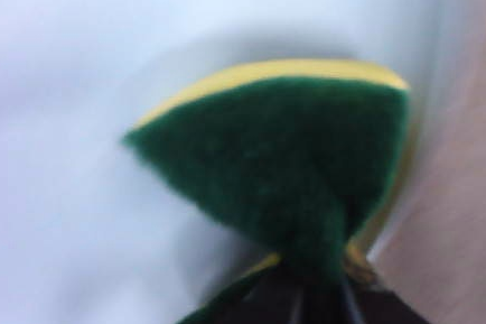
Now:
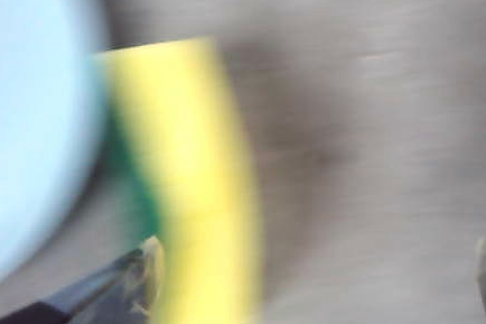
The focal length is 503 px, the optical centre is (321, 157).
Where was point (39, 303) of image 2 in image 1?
on the gripper
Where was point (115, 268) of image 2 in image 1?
on the gripper
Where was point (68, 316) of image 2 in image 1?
on the gripper
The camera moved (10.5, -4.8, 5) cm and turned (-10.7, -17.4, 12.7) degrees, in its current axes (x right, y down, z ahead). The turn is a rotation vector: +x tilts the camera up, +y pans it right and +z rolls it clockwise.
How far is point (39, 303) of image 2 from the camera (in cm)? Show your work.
Same point in image 1: it moves with the camera, so can't triangulate
Depth by eye ≈ 9.6 cm
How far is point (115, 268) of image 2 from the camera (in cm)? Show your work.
Same point in image 1: it moves with the camera, so can't triangulate
Depth by eye ≈ 11.1 cm
